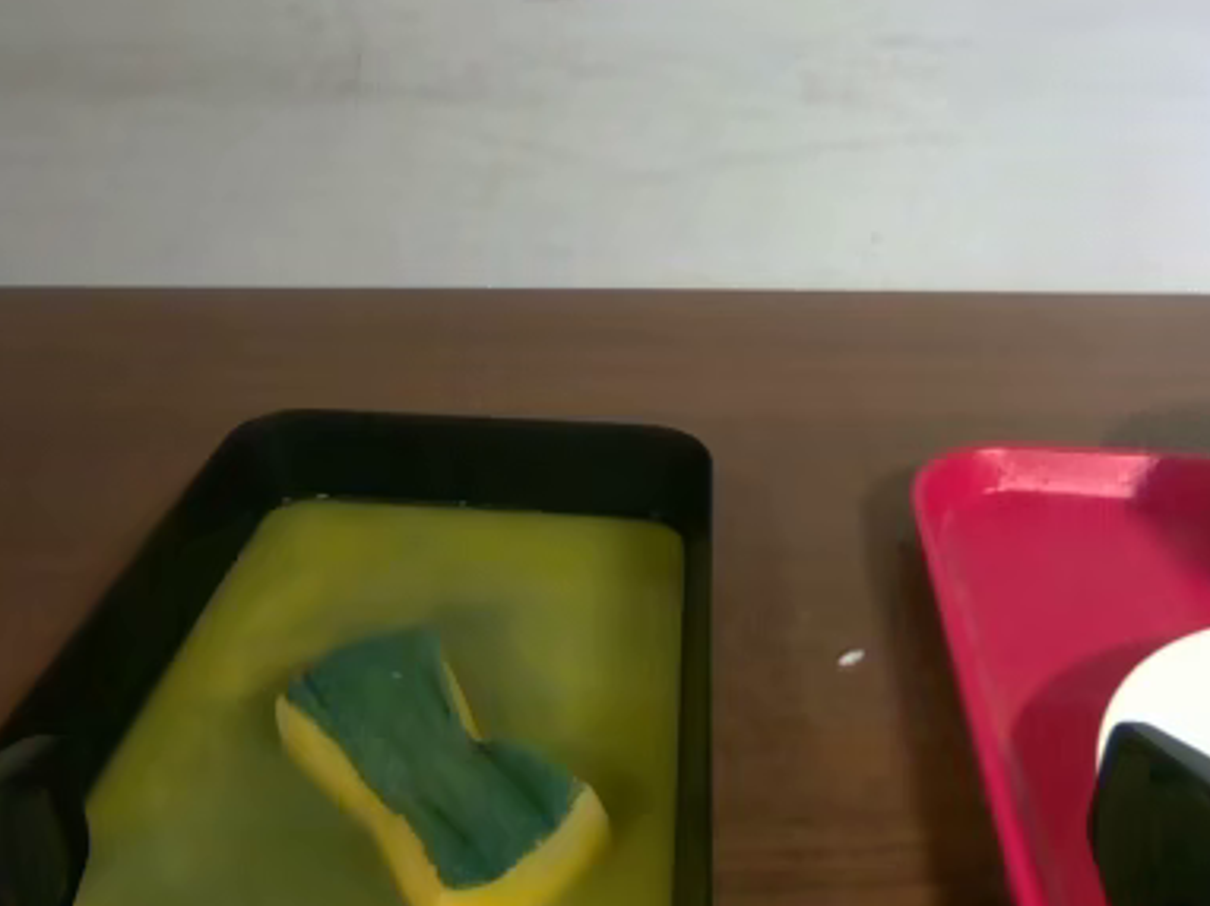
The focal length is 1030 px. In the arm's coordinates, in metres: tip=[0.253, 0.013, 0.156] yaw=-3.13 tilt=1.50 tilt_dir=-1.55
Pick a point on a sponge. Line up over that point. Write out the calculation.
Sponge: at (483, 818)
Spot straight below the gripper: below the image
Error right in the image ≈ -0.028 m
Error up in the image ≈ 0.109 m
Image right, in the arm's axes = (cos(yaw), sin(yaw)) = (cos(-3.13), sin(-3.13)) = (-1.000, -0.012)
Image up, in the arm's axes = (-sin(yaw), cos(yaw)) = (0.012, -1.000)
Move = error right × image right + error up × image up = -0.028 × (-1.000, -0.012) + 0.109 × (0.012, -1.000) = (0.029, -0.109) m
Goal = tip + move = (0.253, 0.013) + (0.029, -0.109) = (0.282, -0.096) m
Distance to move = √(0.029² + (-0.109)²) = 0.113 m
Already lined up (within 0.02 m)? 0.113 ≥ 0.02, so no
